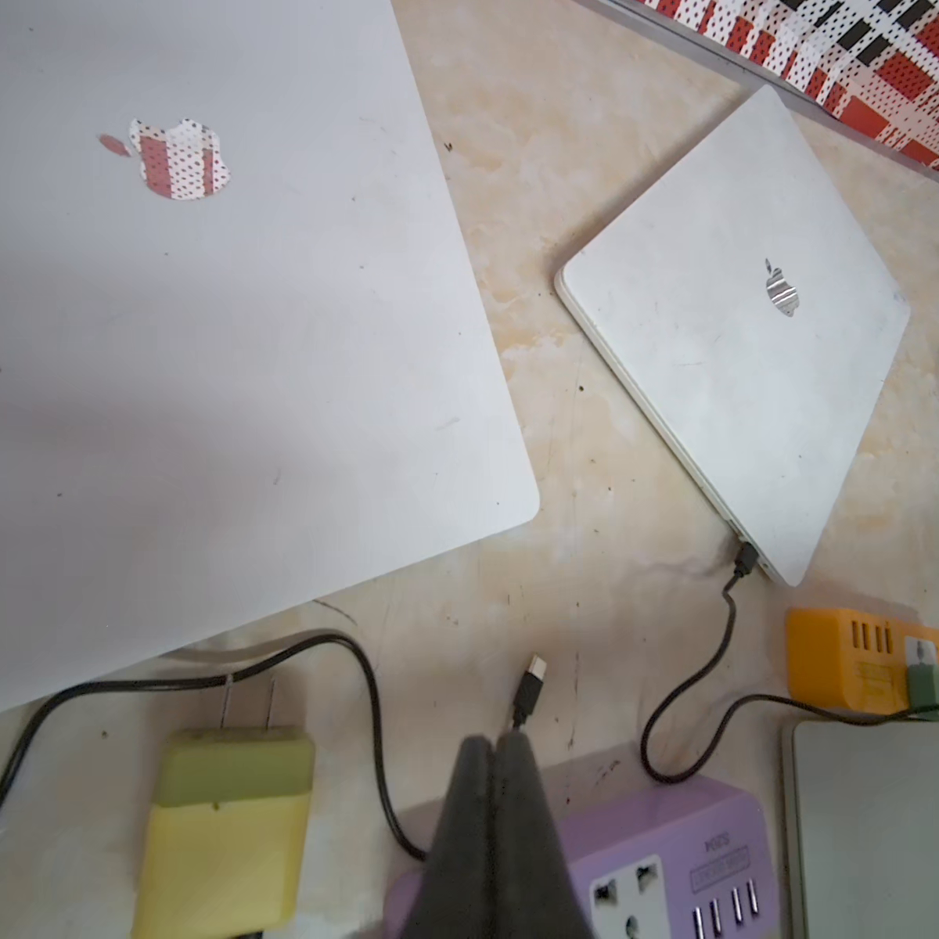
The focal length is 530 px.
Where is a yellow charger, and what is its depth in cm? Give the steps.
Pixel: (228, 820)
Endpoints: (147, 823), (305, 845)
Span in the image = sqrt((305 - 147)^2 + (845 - 823)^2) = 160 px
True span: about 4.2 cm
Distance from the camera = focal length * true span / span in the image = 530 * 4.2 / 160 = 13.9 cm
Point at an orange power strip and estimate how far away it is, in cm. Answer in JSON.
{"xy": [844, 660], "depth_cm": 27.6}
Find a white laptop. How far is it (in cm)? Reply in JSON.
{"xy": [739, 325], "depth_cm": 32.1}
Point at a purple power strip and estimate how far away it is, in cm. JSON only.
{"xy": [666, 854], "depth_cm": 19.9}
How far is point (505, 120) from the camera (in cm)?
28.6
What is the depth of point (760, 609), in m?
0.297
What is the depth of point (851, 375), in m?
0.370
